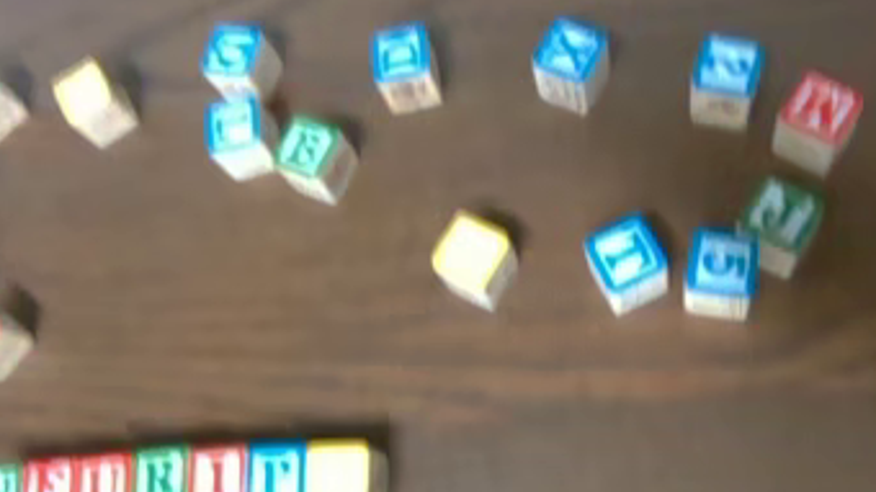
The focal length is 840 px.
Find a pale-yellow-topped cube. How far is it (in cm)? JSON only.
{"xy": [475, 261], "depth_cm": 40.8}
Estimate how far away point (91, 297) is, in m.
0.478
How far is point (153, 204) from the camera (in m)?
0.489
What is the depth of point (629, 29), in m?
0.465
